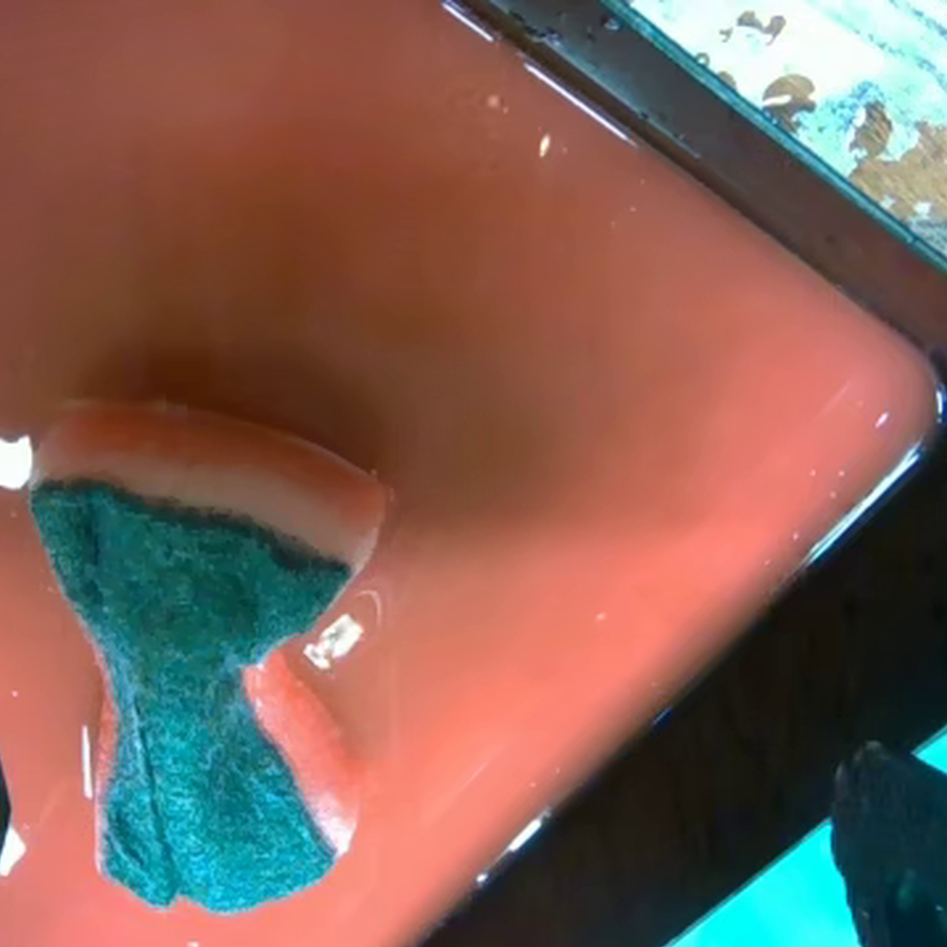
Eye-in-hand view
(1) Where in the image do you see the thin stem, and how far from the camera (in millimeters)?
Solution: I don't see the thin stem anywhere in the frame.
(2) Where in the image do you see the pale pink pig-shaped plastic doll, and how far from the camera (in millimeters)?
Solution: I can't find the pale pink pig-shaped plastic doll in this picture.
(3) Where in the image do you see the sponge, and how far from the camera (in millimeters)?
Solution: x=196, y=671, 134 mm
